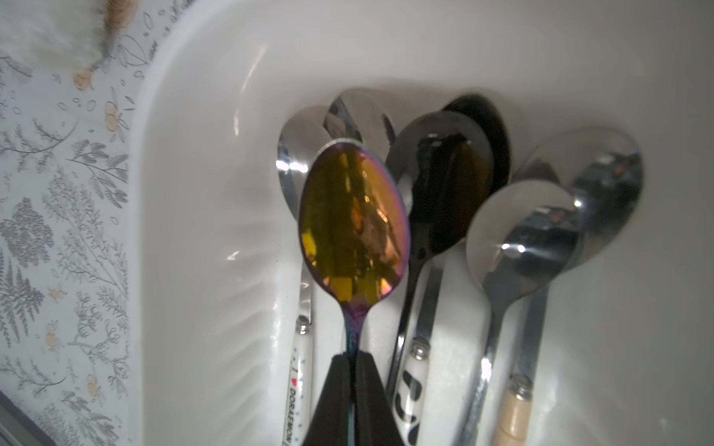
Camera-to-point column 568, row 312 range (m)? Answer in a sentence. Its depth is about 0.102 metres.
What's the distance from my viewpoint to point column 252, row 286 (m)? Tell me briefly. 0.123 metres, roughly.
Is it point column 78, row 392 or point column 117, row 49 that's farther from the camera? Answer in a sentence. Point column 78, row 392, it's more distant.
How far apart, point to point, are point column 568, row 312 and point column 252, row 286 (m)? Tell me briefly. About 0.134 metres, straight-line.
